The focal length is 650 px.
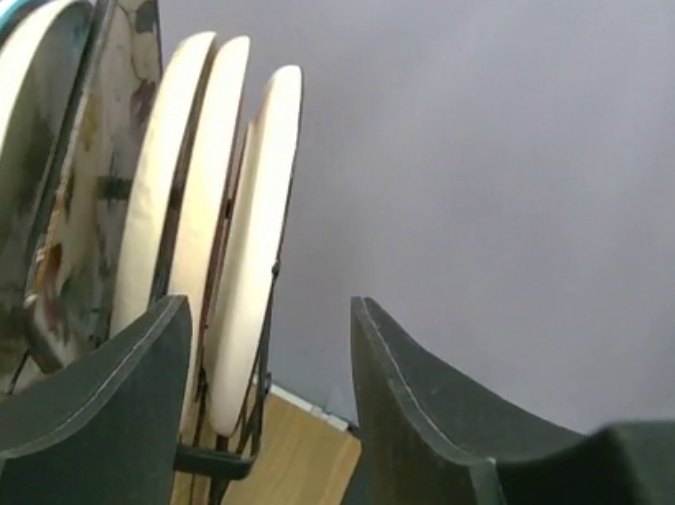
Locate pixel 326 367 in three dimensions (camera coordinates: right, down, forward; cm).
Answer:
(-1.2, 12.2, 69.3)

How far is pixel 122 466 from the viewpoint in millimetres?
89

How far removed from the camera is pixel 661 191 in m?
0.517

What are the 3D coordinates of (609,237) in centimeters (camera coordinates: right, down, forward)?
(22.4, -1.3, 54.5)

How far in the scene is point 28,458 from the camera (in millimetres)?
59

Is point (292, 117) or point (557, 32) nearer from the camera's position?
point (292, 117)

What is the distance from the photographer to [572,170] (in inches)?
20.60

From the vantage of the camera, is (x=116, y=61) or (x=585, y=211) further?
(x=585, y=211)

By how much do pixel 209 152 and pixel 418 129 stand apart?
1.021 ft

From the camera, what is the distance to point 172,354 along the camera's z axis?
122mm

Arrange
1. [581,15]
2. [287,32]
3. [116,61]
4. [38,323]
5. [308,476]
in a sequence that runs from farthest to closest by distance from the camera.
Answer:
[308,476] → [287,32] → [581,15] → [116,61] → [38,323]

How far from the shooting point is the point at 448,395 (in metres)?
0.090

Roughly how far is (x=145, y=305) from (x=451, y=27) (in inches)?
13.67

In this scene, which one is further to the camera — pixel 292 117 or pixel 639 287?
pixel 639 287

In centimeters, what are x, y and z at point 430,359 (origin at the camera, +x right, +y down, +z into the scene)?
(1.5, 1.7, 10.5)

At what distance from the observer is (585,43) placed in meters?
0.475

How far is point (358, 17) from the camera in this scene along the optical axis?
501mm

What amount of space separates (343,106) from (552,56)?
16.7 centimetres

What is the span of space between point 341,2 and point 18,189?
33.1cm

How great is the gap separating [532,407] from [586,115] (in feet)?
0.969

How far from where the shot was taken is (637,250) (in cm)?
54.5

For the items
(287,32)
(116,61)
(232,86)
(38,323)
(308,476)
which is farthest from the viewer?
(308,476)

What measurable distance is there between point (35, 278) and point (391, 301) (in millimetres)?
462
